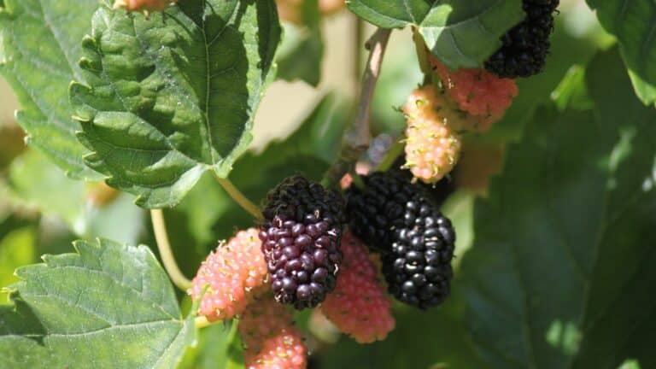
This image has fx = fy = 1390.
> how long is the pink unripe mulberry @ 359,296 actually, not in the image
0.020 m
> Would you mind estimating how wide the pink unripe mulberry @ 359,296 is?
0.012 m
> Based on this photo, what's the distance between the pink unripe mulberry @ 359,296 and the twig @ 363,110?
0.035 m
